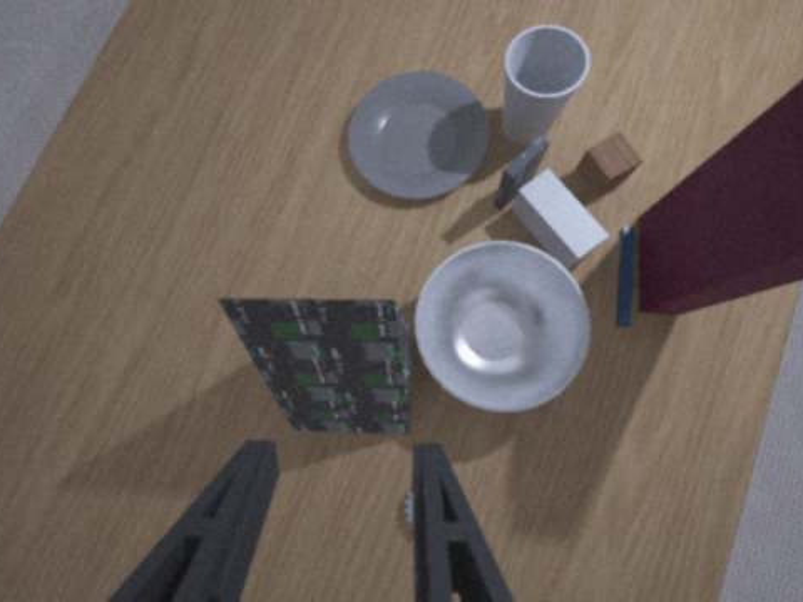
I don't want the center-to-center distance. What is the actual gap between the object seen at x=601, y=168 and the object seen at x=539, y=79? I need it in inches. 1.7
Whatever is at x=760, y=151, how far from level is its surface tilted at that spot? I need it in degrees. 90
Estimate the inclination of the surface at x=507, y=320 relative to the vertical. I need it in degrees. 90
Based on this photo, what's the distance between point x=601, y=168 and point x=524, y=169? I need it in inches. 3.5
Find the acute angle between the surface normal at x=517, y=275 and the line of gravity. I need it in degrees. 53
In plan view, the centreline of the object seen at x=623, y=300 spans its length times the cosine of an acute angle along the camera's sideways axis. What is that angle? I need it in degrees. 81
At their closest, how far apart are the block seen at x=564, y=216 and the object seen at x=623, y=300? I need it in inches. 1.1
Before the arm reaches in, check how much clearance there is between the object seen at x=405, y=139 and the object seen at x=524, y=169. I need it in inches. 1.5
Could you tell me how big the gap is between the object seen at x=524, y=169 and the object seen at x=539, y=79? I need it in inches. 1.0
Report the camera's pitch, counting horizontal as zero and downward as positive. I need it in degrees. 78
